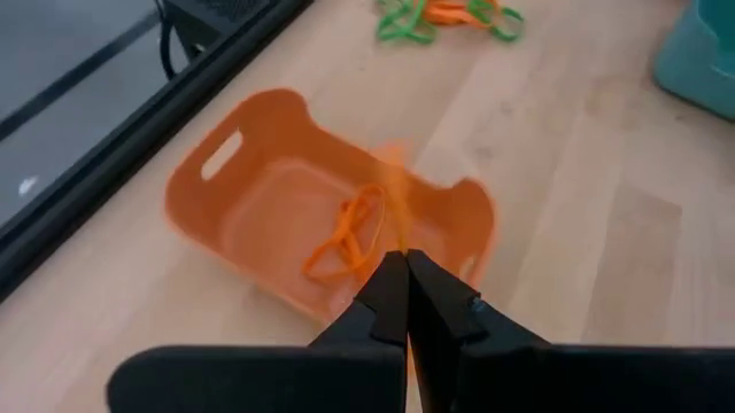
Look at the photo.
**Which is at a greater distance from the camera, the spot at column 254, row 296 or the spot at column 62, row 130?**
spot at column 62, row 130

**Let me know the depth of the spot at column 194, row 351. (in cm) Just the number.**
3.5

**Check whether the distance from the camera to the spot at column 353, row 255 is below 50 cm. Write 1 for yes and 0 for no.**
1

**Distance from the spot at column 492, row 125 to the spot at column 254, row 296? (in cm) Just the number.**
21.4

